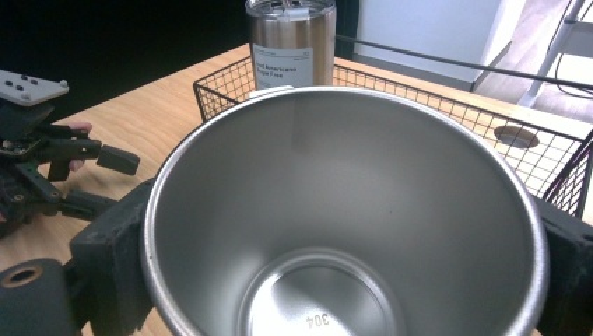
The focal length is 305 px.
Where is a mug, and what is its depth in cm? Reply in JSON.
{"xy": [343, 210], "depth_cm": 11.4}
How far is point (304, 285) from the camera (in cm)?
11.4
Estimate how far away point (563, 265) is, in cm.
6.3
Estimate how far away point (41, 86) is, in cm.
25.6
